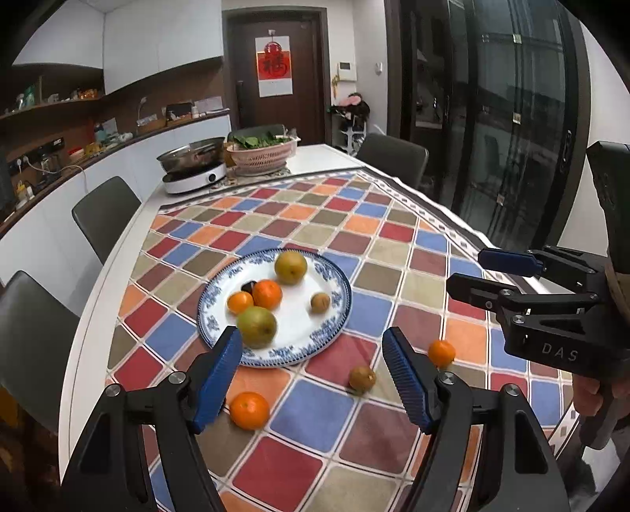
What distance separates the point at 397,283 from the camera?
14.00 inches

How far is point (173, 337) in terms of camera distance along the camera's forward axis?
29.2 centimetres

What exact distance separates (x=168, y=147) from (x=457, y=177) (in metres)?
2.147

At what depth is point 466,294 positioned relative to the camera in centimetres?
12.7

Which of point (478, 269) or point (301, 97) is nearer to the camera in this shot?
point (478, 269)

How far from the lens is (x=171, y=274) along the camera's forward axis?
1.308 ft

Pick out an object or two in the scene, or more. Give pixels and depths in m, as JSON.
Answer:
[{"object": "small brown fruit", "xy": [320, 302], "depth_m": 0.302}, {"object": "blue-and-white plate", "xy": [335, 327], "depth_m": 0.286}, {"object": "dark plum", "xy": [248, 286], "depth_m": 0.334}, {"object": "pot", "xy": [194, 156], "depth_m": 0.656}]

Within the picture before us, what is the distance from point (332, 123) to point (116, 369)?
244.7 cm

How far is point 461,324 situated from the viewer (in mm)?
286

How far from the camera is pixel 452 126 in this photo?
1221 mm

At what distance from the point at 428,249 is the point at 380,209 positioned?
0.575ft

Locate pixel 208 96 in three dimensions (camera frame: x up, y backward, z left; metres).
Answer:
(1.469, -1.558, 0.888)

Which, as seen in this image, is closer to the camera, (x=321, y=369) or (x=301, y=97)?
(x=321, y=369)

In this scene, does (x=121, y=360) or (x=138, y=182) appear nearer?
(x=121, y=360)

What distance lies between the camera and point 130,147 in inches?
52.51

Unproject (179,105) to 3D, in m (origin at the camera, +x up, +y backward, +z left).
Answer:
(1.374, -1.482, 1.127)

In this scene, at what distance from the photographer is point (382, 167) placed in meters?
0.826

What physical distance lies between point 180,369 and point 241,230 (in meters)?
0.324
